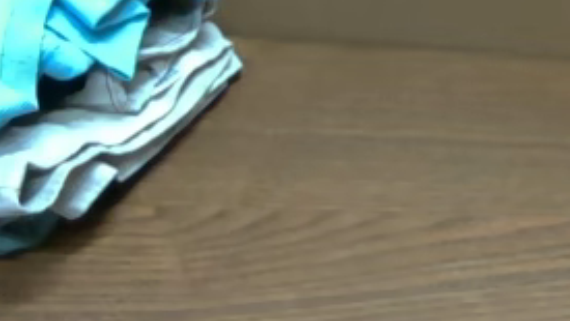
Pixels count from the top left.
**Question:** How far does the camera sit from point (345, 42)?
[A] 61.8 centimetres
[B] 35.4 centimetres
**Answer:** [A] 61.8 centimetres

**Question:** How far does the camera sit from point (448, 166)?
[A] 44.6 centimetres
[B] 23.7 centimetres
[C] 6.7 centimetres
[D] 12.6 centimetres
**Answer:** [A] 44.6 centimetres

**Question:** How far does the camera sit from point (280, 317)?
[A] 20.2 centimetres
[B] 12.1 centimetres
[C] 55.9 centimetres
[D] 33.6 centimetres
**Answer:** [D] 33.6 centimetres

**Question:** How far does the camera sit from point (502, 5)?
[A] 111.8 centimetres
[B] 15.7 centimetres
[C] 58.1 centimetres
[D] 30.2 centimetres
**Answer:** [C] 58.1 centimetres

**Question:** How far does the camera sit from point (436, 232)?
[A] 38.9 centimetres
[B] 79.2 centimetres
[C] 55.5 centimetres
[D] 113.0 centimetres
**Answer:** [A] 38.9 centimetres

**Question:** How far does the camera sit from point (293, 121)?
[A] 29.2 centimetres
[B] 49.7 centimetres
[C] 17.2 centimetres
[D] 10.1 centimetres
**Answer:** [B] 49.7 centimetres

